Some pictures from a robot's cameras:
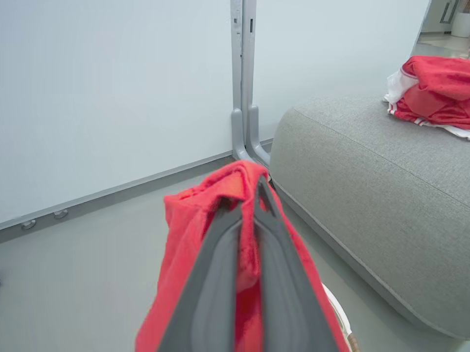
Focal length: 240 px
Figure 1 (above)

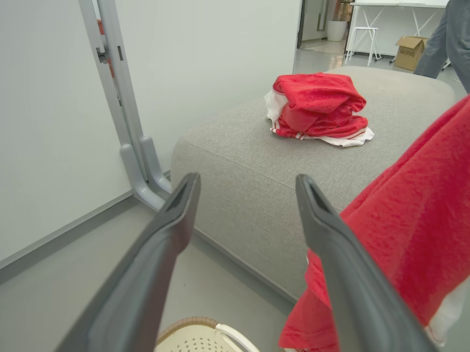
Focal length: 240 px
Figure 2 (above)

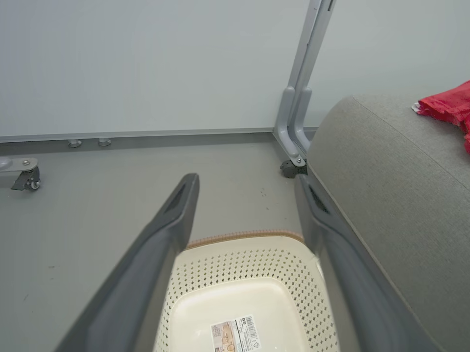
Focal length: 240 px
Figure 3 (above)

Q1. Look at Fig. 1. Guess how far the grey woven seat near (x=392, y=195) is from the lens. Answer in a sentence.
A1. The image puts the grey woven seat near (x=392, y=195) at a depth of 39.0 centimetres.

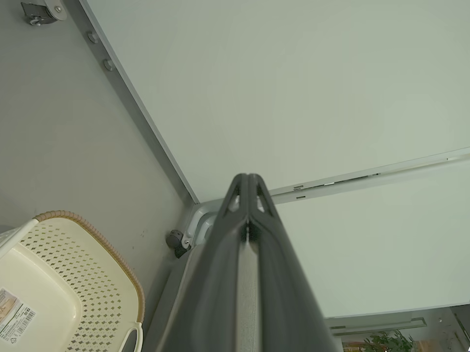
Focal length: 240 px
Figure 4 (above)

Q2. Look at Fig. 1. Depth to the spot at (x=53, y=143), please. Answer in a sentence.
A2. The camera sees the spot at (x=53, y=143) at a depth of 58.1 centimetres.

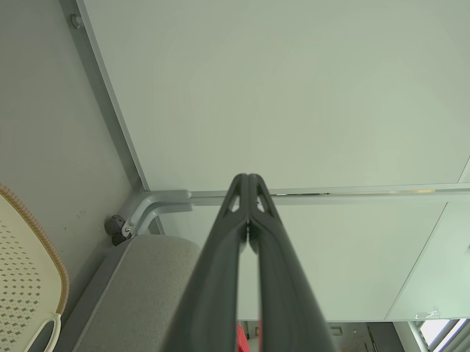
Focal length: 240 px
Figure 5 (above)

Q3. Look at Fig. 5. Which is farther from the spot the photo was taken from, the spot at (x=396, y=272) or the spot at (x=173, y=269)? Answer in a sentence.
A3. Checking the spot at (x=396, y=272) against the spot at (x=173, y=269), the farther from the camera turns out to be the spot at (x=396, y=272).

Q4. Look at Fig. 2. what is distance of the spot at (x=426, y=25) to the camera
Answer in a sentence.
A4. The spot at (x=426, y=25) lies at roughly 258.0 centimetres from the camera.

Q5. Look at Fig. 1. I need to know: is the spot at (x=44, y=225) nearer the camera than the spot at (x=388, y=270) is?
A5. No

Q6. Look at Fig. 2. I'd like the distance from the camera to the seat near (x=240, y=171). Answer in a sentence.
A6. The seat near (x=240, y=171) is at a depth of 44.5 centimetres.

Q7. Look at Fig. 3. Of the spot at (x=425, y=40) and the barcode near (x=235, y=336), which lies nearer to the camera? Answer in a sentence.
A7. Between the spot at (x=425, y=40) and the barcode near (x=235, y=336), the lens is nearest to the barcode near (x=235, y=336).

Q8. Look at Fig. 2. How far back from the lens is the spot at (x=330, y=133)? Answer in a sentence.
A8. The image puts the spot at (x=330, y=133) at a depth of 43.0 centimetres.

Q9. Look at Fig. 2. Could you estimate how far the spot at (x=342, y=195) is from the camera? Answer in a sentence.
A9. Looking through the camera, the spot at (x=342, y=195) is about 36.2 centimetres away.

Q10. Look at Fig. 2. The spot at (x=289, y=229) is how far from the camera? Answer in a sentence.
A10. The camera is separated from the spot at (x=289, y=229) by 39.0 centimetres.

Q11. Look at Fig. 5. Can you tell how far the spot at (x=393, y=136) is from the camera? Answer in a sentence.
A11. The camera is separated from the spot at (x=393, y=136) by 73.2 centimetres.

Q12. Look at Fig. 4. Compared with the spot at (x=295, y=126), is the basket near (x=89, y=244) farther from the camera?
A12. No

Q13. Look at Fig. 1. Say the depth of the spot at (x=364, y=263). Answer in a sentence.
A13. The image puts the spot at (x=364, y=263) at a depth of 47.8 centimetres.

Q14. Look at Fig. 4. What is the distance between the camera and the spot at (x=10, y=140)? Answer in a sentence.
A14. From the lens, the spot at (x=10, y=140) is about 46.0 centimetres away.

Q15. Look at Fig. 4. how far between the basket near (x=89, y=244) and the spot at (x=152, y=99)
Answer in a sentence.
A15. A string stretched from the basket near (x=89, y=244) to the spot at (x=152, y=99) would measure 48.5 centimetres.

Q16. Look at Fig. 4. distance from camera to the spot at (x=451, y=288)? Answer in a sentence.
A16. The image puts the spot at (x=451, y=288) at a depth of 115.6 centimetres.

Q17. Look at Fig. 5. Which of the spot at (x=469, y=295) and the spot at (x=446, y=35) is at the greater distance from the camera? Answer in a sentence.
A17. Depth comparison of the spot at (x=469, y=295) and the spot at (x=446, y=35): the farther is the spot at (x=469, y=295).

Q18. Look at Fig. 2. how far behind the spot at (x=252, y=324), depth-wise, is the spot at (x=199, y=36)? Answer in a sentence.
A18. Depth-wise, the spot at (x=199, y=36) exceeds the spot at (x=252, y=324) by 24.6 centimetres.

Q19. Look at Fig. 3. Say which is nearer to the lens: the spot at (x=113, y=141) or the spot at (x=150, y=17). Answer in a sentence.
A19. The nearer to the camera, of the spot at (x=113, y=141) and the spot at (x=150, y=17), is the spot at (x=150, y=17).

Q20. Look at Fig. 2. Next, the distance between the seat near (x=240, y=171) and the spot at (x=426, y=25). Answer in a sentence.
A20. The seat near (x=240, y=171) and the spot at (x=426, y=25) are 354.3 centimetres apart.

